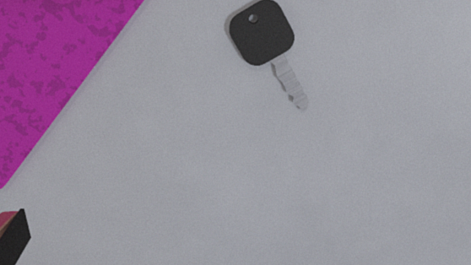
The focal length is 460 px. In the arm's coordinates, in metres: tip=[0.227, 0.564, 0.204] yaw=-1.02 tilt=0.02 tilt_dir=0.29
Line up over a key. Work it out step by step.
Key: pixel (267, 43)
Going straight down, the gripper lands at: (244, 45)
Gap right in the picture ~ 0.010 m
Gap up in the picture ~ 0.001 m
Picture right, in the arm's axes = (cos(yaw), sin(yaw)) = (cos(-1.02), sin(-1.02)) = (0.523, -0.852)
Picture up, in the arm's axes = (-sin(yaw), cos(yaw)) = (0.852, 0.523)
Move = gap right * picture right + gap up * picture up = 0.010 * (0.523, -0.852) + 0.001 * (0.852, 0.523) = (0.006, -0.008) m
Target = tip + move = (0.227, 0.564) + (0.006, -0.008) = (0.233, 0.556) m
Distance to move = sqrt(0.006**2 + (-0.008)**2) = 0.010 m
Lined up already (within 0.02 m)? 0.010 < 0.02, so yes
